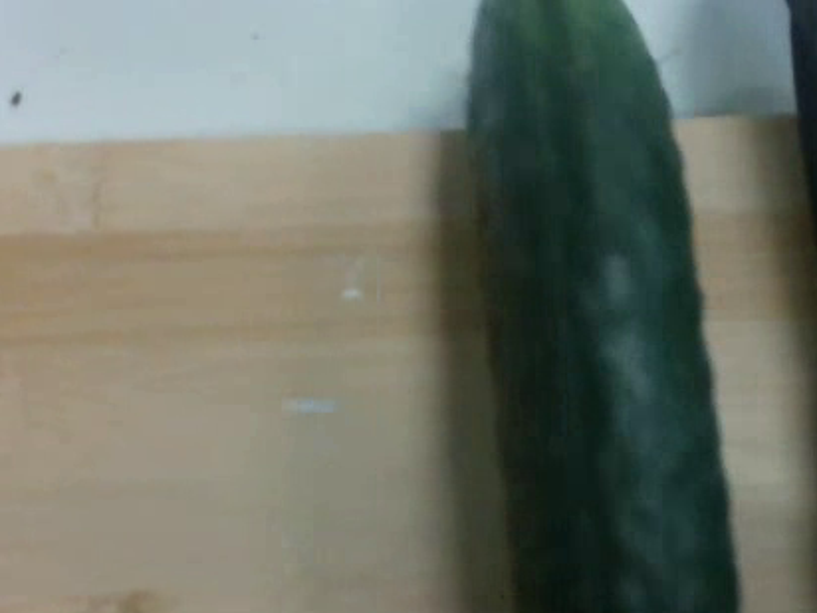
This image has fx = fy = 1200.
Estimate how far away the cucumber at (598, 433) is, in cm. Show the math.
Physical size: about 3.6 cm
Endpoints: (501, 444), (716, 421)
Apparent size = sqrt((716 - 501)^2 + (444 - 421)^2) = 216 px
Distance = focal length * physical size / apparent size = 1200 * 3.6 / 216 = 20.0 cm
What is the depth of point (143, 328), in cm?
22.6
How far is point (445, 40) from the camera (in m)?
0.27
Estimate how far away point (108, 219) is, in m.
0.23
